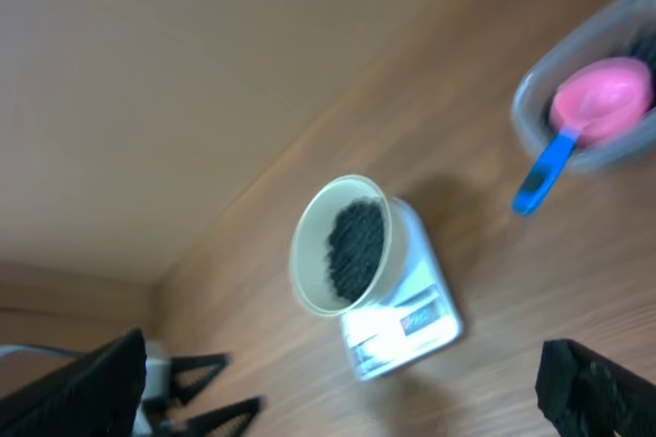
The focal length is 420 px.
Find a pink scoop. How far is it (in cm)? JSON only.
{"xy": [601, 103], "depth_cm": 37.6}
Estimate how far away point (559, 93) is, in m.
0.40
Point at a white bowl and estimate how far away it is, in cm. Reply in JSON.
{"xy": [351, 187], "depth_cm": 54.0}
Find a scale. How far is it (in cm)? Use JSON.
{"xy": [402, 328], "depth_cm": 50.4}
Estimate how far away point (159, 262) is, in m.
1.08
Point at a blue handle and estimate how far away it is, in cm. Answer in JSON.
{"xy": [549, 165], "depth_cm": 36.0}
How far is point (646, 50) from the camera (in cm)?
37.2
